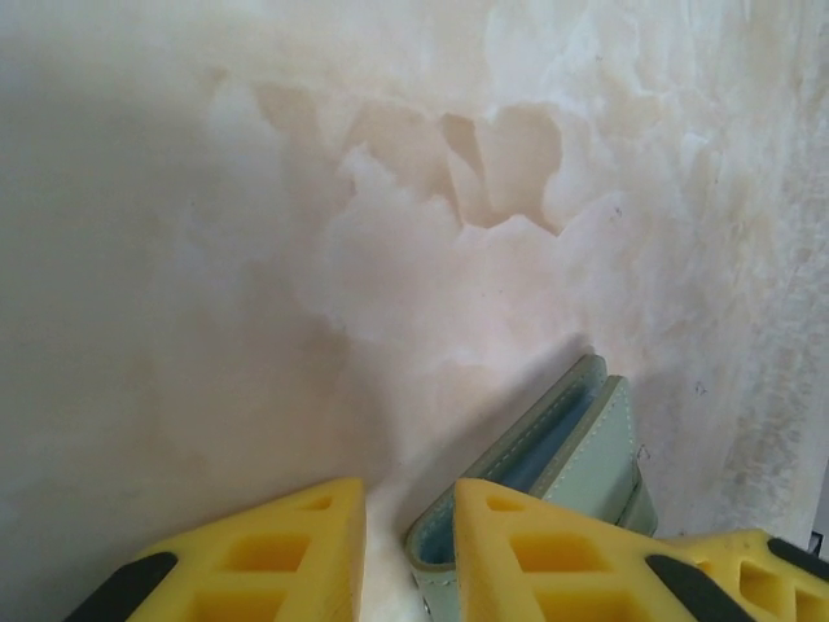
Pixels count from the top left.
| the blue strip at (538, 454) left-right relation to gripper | right |
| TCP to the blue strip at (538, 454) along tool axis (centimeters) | 2.8 |
